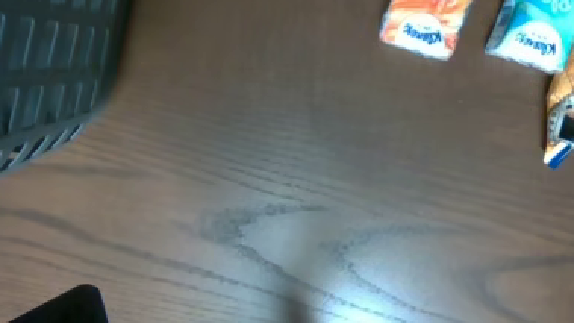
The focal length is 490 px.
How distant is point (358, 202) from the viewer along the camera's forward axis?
0.383 m

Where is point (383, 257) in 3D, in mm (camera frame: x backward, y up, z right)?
(-387, -75, 77)

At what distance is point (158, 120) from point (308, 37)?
134mm

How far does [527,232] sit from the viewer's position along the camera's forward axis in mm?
366

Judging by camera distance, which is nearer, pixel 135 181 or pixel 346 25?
pixel 346 25

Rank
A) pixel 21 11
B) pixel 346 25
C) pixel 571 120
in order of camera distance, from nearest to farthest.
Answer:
pixel 21 11, pixel 571 120, pixel 346 25

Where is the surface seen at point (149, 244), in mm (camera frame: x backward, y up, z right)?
(-415, -67, -110)

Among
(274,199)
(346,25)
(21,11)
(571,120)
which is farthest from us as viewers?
(274,199)

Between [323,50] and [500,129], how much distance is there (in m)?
0.146

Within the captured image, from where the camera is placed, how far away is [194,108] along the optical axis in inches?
15.33

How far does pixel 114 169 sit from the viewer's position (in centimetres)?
40.8

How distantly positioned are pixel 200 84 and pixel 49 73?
0.121 m

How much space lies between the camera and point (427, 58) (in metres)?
0.356

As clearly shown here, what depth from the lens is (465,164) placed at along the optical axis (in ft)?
1.197

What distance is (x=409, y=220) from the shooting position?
1.242 feet

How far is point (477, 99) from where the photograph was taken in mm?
355

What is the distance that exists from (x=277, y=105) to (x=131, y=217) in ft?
0.495

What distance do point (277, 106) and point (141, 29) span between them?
0.120 metres

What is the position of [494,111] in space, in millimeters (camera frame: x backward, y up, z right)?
(-355, 38, 156)

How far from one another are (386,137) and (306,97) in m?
0.068

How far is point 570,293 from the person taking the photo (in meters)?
0.369

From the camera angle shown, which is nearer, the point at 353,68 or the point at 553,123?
the point at 553,123

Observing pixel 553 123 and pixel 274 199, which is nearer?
pixel 553 123
